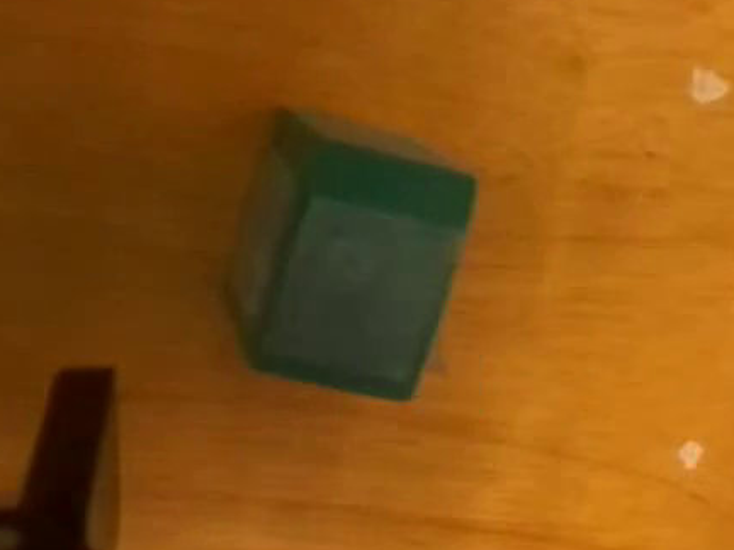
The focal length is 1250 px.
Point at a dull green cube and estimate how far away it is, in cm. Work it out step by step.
Position in the image: (359, 209)
Endpoints: (310, 380), (380, 132)
Span in pixels = sqrt((380 - 310)^2 + (380 - 132)^2) = 258 px
Actual span ≈ 4.1 cm
Distance from the camera = focal length * actual span / span in pixels = 1250 * 4.1 / 258 = 19.9 cm
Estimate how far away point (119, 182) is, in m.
0.220
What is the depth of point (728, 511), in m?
0.246
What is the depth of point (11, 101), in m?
0.215
